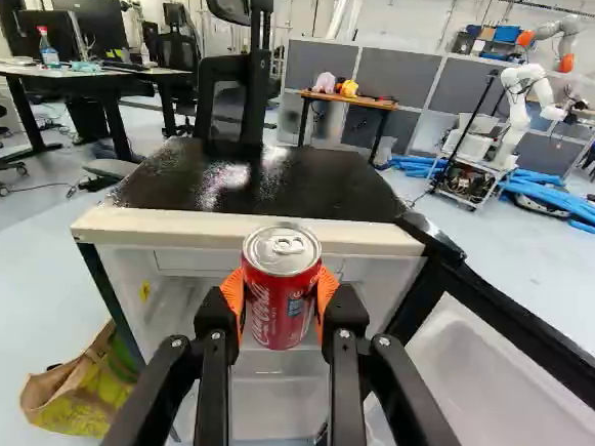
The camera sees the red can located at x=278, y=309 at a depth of 0.173 metres.
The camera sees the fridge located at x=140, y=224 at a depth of 0.292 metres.
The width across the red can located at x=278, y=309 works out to 0.046 metres.
